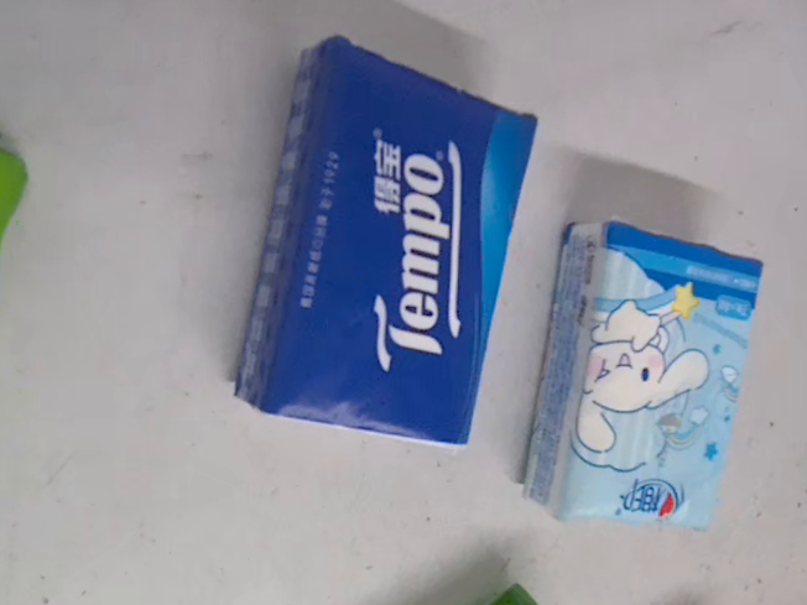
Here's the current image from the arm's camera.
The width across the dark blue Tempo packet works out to five centimetres.
